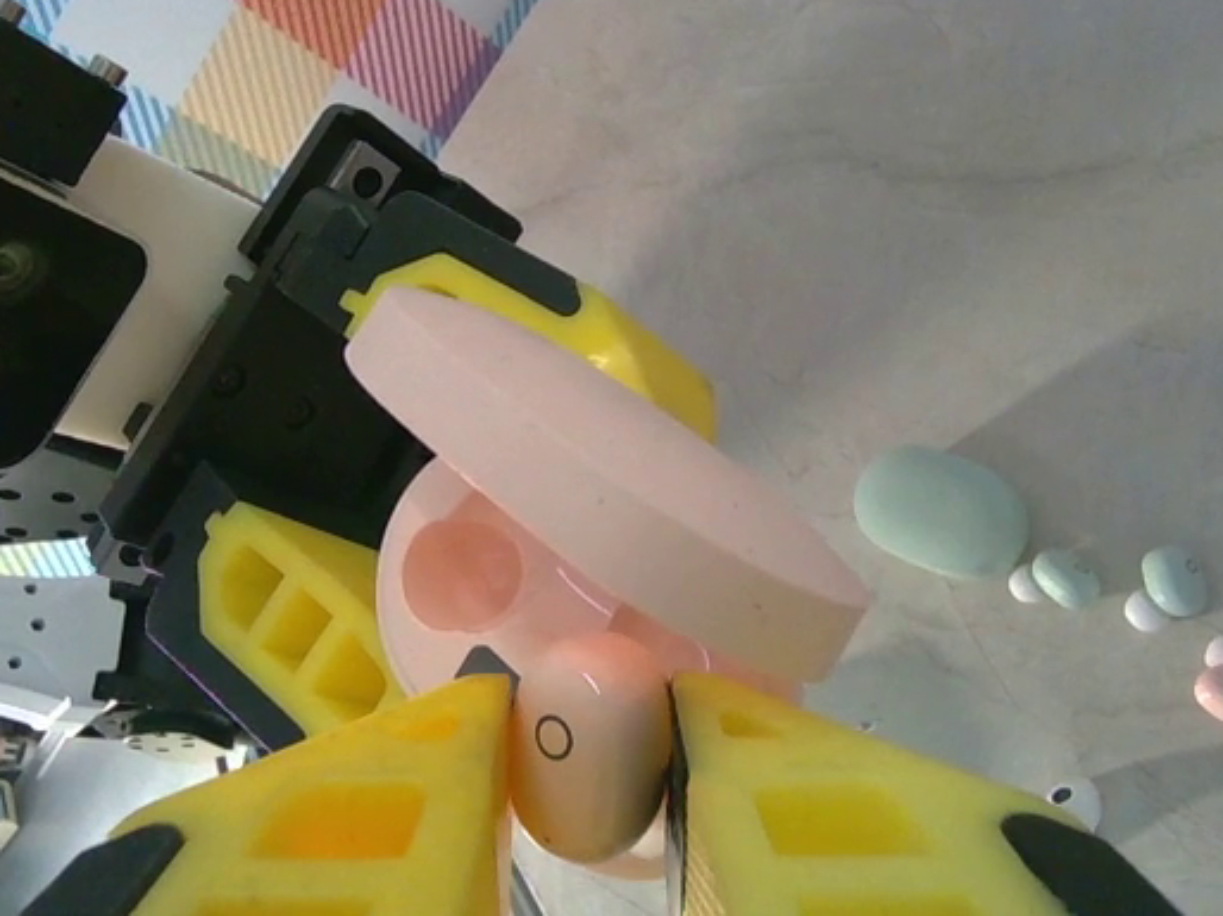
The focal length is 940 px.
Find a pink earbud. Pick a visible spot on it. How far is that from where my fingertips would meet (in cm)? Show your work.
Where the fingertips would meet: at (589, 724), depth ≈ 9.3 cm
Pink earbud: at (591, 745), depth ≈ 8.2 cm
Ahead = object depth - fingertip depth = 8.2 - 9.3 = -1.1 cm
Right of the fingertips ≈ 0.0 cm
Down from the fingertips ≈ -0.2 cm
Total distance = √(ahead² + right² + down²) = √((-1.1)² + 0.0² + (-0.2)²) = 1.1 cm
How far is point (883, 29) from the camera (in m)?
0.455
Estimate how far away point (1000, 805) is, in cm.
6.4
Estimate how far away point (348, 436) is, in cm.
17.4
